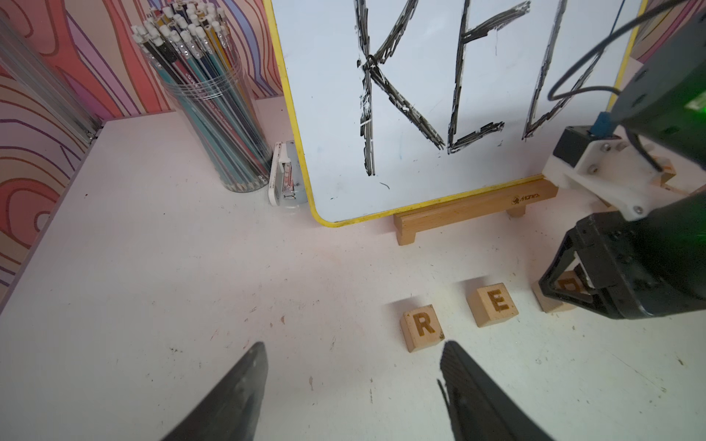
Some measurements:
**Camera distance of the white table at column 153, row 267?**
Roughly 290 millimetres

**Camera distance of the surface at column 359, row 177?**
Roughly 241 millimetres

**Camera distance of the surface at column 99, row 45?**
Roughly 397 millimetres

**Camera distance of the surface at column 320, row 50?**
Roughly 188 millimetres

**Camera distance of the surface at column 313, row 153?**
Roughly 220 millimetres

**Camera distance of the surface at column 416, row 329?**
Roughly 223 millimetres

